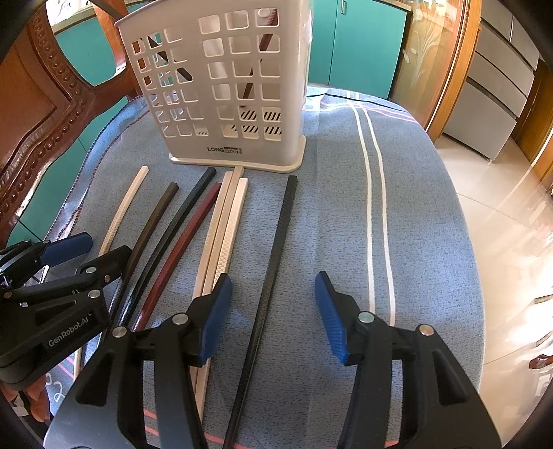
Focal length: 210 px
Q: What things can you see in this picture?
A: I can see a pale plastic basket, several dark and light sticks, a blue cloth surface, black gripper jaws, carved wood and a shiny tiled floor.
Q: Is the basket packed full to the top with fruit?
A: No, it isn't.
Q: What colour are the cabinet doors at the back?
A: They are teal green.
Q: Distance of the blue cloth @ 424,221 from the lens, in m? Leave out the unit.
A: 0.143
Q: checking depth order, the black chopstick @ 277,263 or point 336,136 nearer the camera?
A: black chopstick @ 277,263
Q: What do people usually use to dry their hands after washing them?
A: A towel.
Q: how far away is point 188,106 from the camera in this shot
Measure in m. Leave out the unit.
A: 0.143
